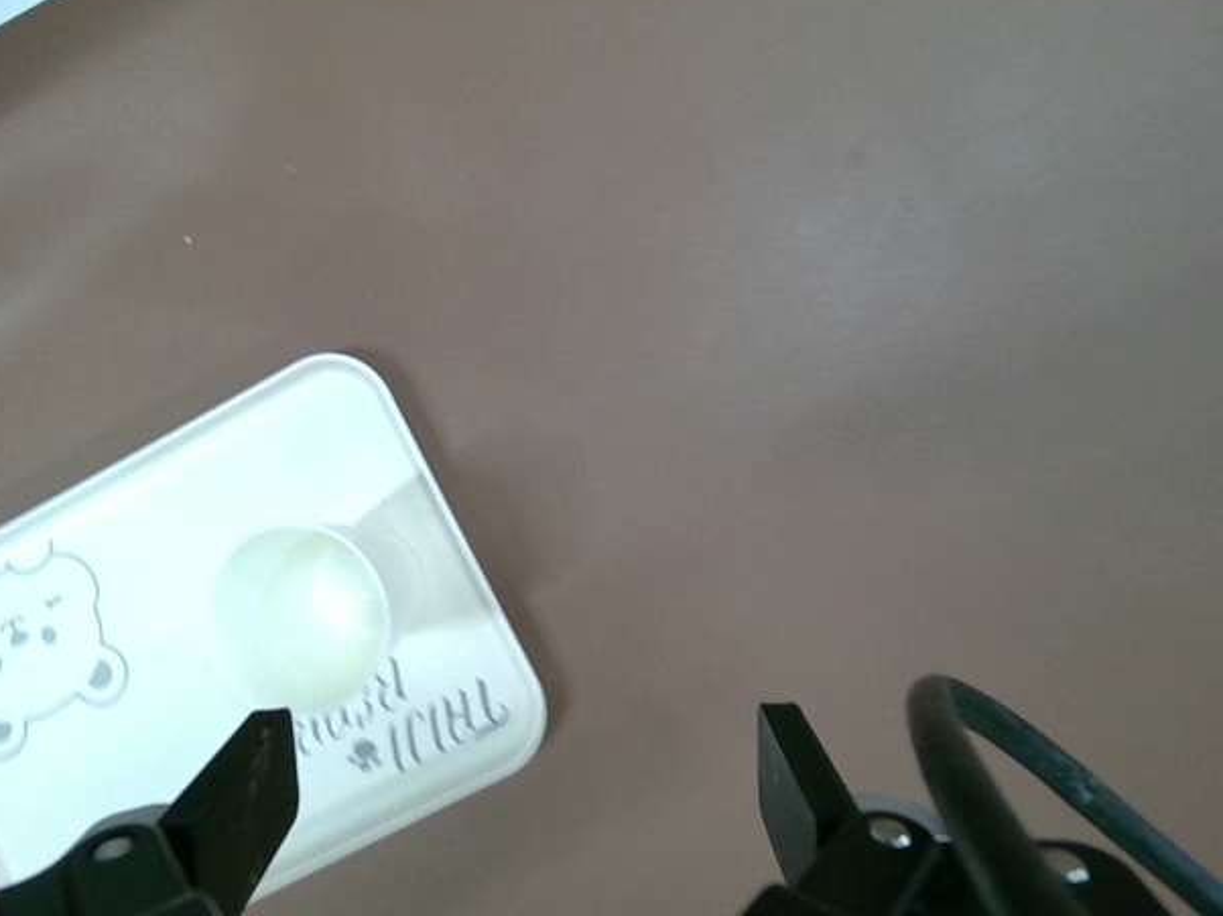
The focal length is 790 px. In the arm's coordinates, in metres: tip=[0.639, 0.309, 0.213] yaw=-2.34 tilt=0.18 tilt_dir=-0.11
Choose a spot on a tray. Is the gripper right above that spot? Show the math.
Tray: pixel (167, 531)
Where the gripper would land: (603, 568)
Offset right in the image ≈ -0.218 m
Offset up in the image ≈ 0.020 m
Image right, in the arm's axes = (cos(yaw), sin(yaw)) = (cos(-2.34), sin(-2.34)) = (-0.696, -0.718)
Image up, in the arm's axes = (-sin(yaw), cos(yaw)) = (0.718, -0.696)
Move = offset right × image right + offset up × image up = -0.218 × (-0.696, -0.718) + 0.020 × (0.718, -0.696) = (0.166, 0.143) m
New position = tip + move = (0.639, 0.309) + (0.166, 0.143) = (0.805, 0.452) m
Length of the move = √(0.166² + 0.143²) = 0.219 m
Lined up (within 0.02 m)? 0.219 ≥ 0.02, so no
